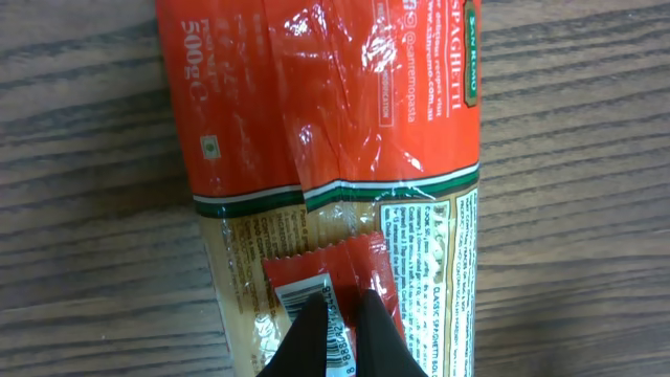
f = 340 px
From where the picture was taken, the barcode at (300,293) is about 9.1 cm away.
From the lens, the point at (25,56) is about 9.2 cm away.
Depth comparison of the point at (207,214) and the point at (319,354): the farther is the point at (207,214).
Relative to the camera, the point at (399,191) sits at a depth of 8.7 cm.
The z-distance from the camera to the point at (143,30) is 9.6 cm.
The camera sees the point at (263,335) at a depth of 9.7 cm.
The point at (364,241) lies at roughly 8.9 cm from the camera.
